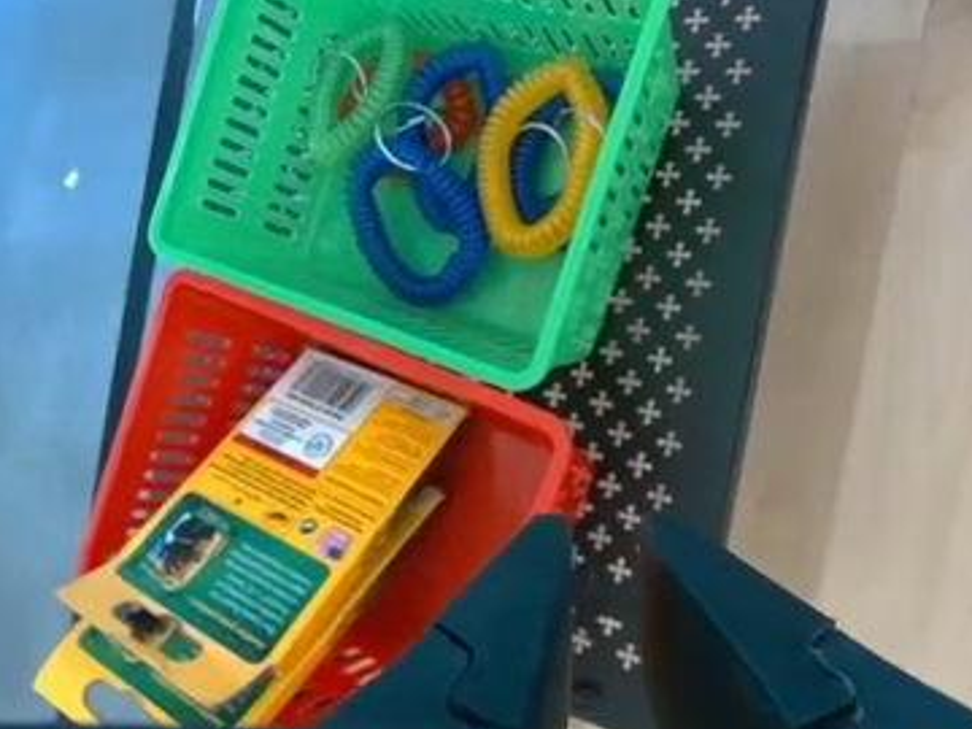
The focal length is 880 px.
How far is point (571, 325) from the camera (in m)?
0.229
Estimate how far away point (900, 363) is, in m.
0.372
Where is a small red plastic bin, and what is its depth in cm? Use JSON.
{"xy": [225, 341], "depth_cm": 30.0}
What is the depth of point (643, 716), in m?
0.253
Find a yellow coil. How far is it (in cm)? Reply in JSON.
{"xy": [525, 241], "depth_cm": 26.2}
